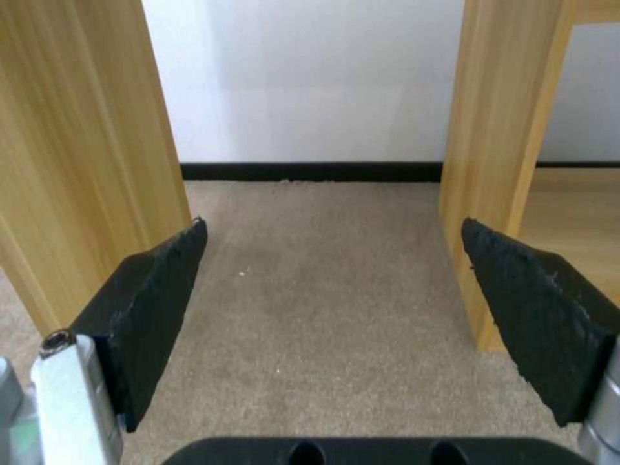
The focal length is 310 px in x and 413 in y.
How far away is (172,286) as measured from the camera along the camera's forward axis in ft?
0.309

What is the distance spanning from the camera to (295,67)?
886 millimetres

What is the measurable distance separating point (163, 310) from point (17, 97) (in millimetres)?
473

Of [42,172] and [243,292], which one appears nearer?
[42,172]

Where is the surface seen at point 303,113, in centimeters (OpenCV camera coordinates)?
(-2.3, -26.3, 93.6)

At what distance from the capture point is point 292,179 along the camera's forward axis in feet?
3.369

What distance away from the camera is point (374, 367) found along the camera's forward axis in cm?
54.4

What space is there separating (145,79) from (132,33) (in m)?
0.065

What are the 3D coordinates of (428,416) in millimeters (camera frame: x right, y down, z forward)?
(180, 215, 478)

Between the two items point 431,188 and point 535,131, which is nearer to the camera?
point 535,131

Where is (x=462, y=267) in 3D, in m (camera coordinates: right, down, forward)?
(0.308, 0.057, 0.639)

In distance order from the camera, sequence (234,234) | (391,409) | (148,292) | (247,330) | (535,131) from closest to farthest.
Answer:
1. (148,292)
2. (535,131)
3. (391,409)
4. (247,330)
5. (234,234)

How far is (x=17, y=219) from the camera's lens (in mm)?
396

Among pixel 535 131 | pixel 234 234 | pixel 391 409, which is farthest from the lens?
pixel 234 234

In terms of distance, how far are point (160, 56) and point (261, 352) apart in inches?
29.69

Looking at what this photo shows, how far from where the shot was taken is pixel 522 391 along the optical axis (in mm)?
492

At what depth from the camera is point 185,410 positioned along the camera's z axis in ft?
1.674

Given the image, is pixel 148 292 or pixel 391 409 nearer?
pixel 148 292

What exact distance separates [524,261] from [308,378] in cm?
48.9

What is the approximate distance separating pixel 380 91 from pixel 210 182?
0.590 meters

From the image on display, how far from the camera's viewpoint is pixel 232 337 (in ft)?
1.987

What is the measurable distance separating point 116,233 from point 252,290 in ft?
0.899

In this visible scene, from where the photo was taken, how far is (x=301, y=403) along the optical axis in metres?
0.508
